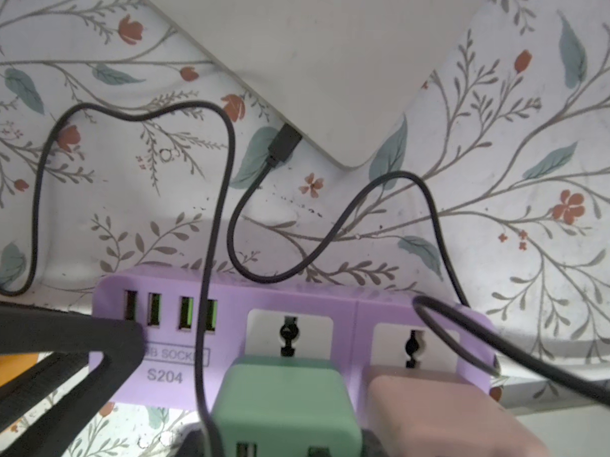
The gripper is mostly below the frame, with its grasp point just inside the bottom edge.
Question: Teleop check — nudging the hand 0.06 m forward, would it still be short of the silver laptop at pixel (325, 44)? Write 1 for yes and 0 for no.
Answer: 1

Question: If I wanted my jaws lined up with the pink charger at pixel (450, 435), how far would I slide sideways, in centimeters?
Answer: right 5

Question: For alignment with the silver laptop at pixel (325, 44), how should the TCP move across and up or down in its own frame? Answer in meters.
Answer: right 0.02 / up 0.10

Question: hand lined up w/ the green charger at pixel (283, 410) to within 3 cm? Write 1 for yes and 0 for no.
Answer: 1

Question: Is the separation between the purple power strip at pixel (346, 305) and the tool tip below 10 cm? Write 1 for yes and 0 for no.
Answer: 1

